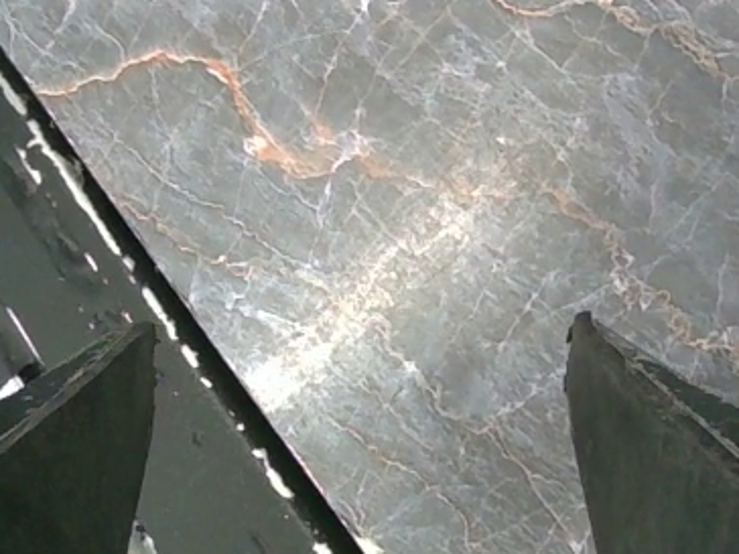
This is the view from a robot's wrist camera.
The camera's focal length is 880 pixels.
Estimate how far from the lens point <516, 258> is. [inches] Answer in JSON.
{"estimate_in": 8.2}
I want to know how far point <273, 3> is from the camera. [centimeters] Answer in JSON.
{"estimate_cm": 23.7}
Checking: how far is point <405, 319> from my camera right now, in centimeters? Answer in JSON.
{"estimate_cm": 21.6}
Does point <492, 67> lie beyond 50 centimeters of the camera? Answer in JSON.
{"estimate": false}
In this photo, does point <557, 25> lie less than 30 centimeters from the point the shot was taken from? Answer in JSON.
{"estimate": true}
